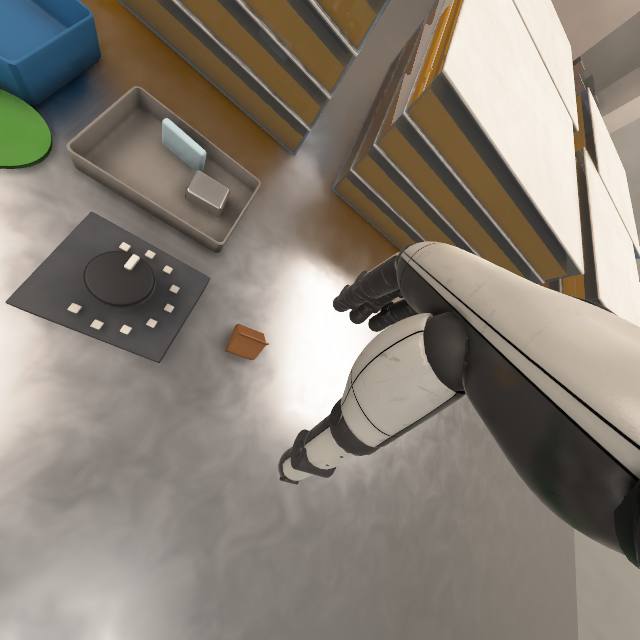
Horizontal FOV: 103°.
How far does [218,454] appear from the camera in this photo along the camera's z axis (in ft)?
1.30

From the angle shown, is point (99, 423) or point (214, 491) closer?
point (99, 423)

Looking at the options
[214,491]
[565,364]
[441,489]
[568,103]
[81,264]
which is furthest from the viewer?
[568,103]

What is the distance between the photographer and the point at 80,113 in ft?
1.23

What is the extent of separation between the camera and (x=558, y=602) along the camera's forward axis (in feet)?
2.79

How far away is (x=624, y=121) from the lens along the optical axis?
159.9 centimetres

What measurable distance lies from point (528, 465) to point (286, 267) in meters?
0.49

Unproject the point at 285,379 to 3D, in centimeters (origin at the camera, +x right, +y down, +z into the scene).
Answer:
(-6.5, 11.2, 47.4)

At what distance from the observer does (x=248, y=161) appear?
0.51 meters

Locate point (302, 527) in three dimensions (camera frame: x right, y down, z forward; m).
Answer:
(-0.031, 0.366, 0.445)

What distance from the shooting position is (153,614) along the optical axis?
32.7cm

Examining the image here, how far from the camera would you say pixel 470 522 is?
0.68 metres

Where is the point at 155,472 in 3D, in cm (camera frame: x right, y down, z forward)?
(-22.9, 21.3, 35.2)

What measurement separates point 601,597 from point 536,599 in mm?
2923

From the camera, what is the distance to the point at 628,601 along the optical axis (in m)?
2.18

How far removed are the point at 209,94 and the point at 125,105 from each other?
0.569 ft

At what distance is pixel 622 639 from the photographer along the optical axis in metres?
2.12

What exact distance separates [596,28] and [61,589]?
2.66 m

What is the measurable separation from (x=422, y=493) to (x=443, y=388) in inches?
26.62

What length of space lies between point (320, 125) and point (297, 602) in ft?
3.22

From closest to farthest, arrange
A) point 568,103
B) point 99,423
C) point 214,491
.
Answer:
point 99,423 → point 214,491 → point 568,103

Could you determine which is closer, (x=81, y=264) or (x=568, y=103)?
(x=81, y=264)

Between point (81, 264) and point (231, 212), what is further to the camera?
point (231, 212)
